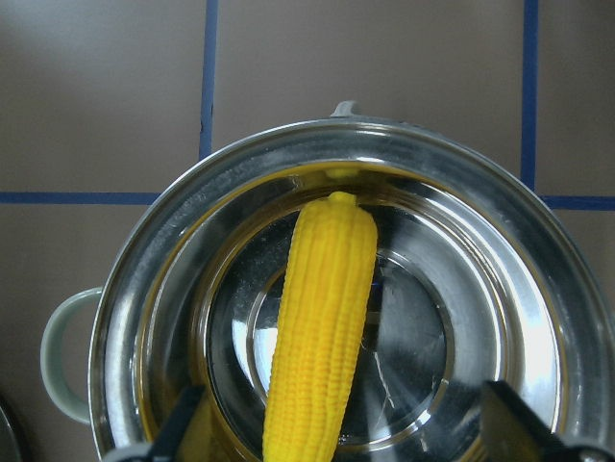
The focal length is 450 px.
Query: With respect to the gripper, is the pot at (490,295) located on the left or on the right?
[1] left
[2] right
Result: [2] right
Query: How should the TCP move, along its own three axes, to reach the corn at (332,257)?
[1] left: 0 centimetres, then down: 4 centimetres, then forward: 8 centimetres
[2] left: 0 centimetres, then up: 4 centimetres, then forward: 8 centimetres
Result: [2] left: 0 centimetres, then up: 4 centimetres, then forward: 8 centimetres
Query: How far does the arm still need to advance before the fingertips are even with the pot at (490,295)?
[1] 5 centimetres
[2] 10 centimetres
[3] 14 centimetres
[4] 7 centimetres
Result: [2] 10 centimetres
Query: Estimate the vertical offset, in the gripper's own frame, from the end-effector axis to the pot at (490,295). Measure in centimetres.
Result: up: 1 centimetre
